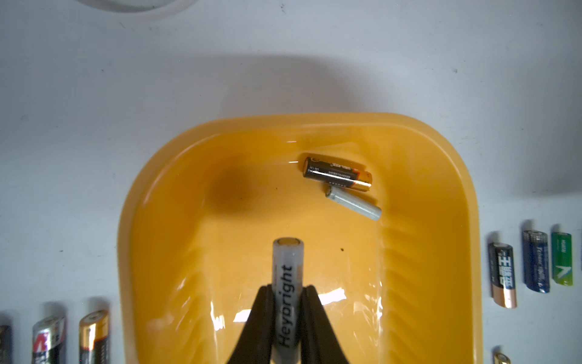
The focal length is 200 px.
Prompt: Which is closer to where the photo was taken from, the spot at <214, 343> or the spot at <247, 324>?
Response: The spot at <247, 324>

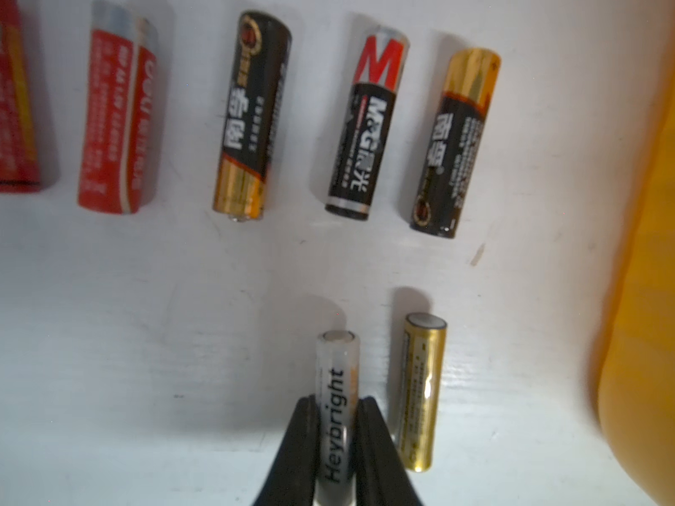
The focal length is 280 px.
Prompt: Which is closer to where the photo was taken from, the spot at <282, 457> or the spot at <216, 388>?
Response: The spot at <282, 457>

